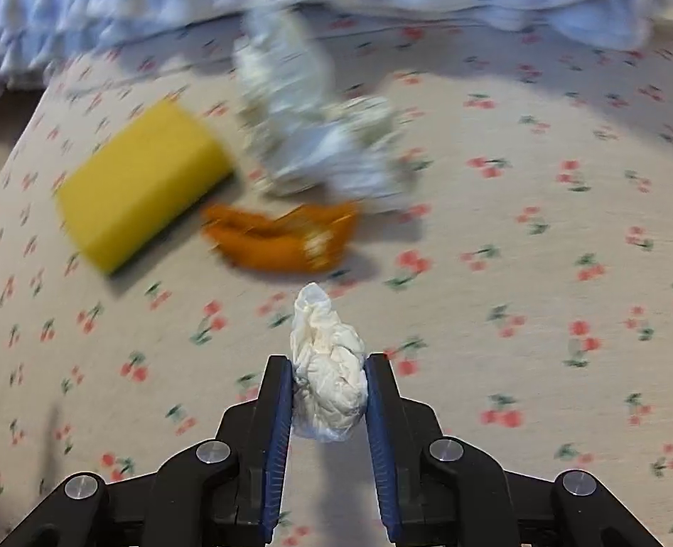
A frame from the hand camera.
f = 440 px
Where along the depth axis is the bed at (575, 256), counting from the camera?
Looks like 16.4 cm.
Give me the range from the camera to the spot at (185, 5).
That's 22.8 cm.
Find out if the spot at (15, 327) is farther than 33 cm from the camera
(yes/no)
no
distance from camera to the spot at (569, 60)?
Approximately 21.4 cm.
